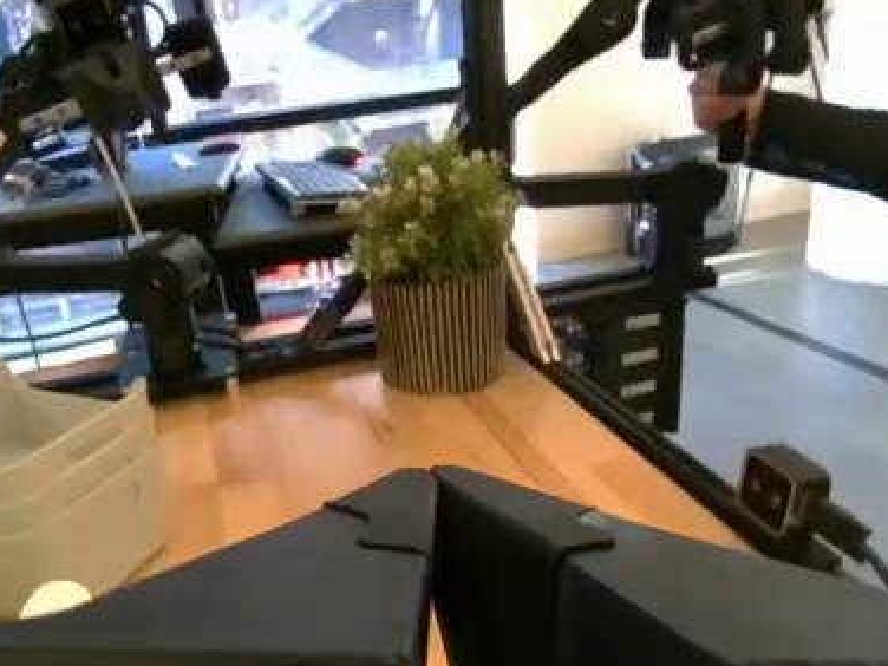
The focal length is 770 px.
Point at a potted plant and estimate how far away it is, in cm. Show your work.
Position in the image: (435, 211)
Opposite edges: (435, 142), (435, 393)
Size in pixels = 393 − 142 = 251 px
Real size ≈ 26.4 cm
Distance from the camera = focal length × real size ÷ size in pixels = 770 × 26.4 ÷ 251 = 81.0 cm
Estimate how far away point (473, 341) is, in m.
0.823
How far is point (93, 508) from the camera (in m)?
0.543
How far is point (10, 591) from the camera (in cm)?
53.8
